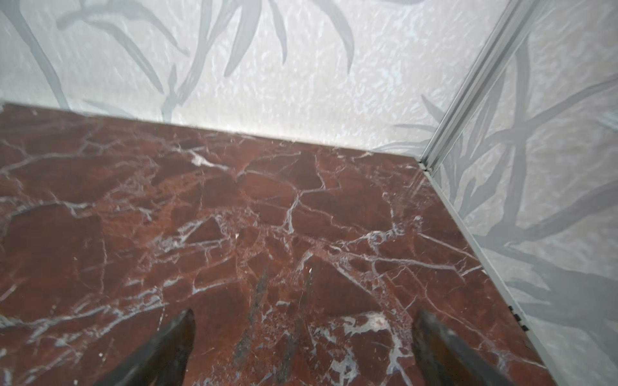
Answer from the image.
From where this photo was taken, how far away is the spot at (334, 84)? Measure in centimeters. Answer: ~43.4 cm
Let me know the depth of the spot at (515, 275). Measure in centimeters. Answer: ~32.9 cm
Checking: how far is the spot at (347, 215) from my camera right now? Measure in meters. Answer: ~0.335 m
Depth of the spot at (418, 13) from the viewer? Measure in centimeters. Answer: ~36.7 cm
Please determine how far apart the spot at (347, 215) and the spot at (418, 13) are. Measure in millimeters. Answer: ~344 mm
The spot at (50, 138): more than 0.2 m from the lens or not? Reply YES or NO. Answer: YES
